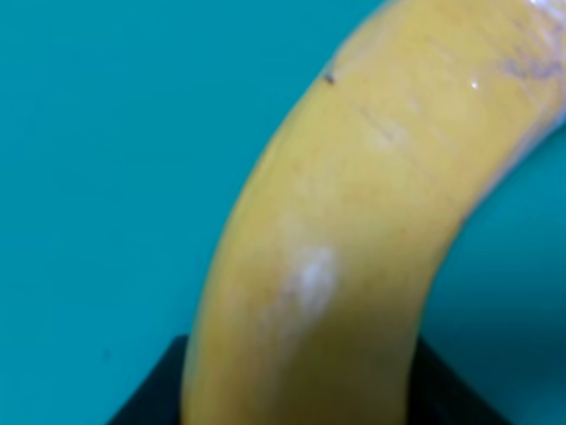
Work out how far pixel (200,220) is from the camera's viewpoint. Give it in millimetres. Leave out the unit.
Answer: 128
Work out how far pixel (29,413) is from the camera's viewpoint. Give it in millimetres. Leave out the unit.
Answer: 125
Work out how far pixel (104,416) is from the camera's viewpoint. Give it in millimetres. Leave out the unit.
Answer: 127
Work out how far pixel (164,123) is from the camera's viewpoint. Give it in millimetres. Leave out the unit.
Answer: 125
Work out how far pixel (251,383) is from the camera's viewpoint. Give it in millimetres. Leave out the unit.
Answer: 81
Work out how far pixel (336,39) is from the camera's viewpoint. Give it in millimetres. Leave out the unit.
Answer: 129
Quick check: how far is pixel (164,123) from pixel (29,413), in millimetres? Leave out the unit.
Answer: 60
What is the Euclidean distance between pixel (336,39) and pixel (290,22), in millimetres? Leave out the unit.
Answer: 10
